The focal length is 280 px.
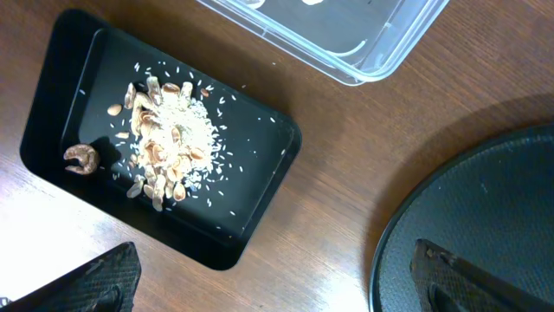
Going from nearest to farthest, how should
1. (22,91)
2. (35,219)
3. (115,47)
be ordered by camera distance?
(115,47) < (22,91) < (35,219)

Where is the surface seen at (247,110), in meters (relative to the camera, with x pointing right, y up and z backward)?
(-0.034, 0.051, -0.306)

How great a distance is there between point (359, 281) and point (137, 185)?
0.954ft

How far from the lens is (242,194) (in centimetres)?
32.8

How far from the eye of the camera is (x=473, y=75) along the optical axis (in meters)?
0.279

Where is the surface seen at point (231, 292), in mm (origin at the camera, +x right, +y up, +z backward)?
(-60, -173, -359)

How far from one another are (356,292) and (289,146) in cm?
19.6

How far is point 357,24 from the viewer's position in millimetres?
276

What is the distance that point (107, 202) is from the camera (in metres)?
0.319

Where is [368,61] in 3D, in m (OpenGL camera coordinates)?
(0.091, 0.096, -0.283)

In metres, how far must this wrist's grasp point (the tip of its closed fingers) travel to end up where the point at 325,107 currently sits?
0.228

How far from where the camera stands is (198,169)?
0.324 m

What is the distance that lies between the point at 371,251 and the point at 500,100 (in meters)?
0.208

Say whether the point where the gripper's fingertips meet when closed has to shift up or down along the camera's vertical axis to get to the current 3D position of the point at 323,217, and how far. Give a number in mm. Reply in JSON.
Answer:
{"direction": "down", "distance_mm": 35}

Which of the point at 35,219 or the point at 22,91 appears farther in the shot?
the point at 35,219

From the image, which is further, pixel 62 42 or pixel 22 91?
pixel 22 91

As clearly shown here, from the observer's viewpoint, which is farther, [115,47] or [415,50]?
[115,47]

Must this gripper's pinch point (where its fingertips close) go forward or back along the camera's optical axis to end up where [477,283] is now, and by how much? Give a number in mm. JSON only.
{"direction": "back", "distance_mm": 30}

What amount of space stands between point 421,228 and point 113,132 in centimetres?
36.8

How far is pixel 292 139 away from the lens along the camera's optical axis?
1.010ft

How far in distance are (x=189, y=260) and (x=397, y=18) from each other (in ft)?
1.185

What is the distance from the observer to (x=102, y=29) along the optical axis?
30.0 cm

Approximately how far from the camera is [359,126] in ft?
0.985

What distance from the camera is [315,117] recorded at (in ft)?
0.995

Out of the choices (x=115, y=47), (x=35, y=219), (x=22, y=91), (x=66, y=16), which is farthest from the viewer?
(x=35, y=219)

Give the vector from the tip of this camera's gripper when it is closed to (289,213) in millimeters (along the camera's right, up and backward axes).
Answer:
(14, -32, -233)

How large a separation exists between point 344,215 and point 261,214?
0.094 metres
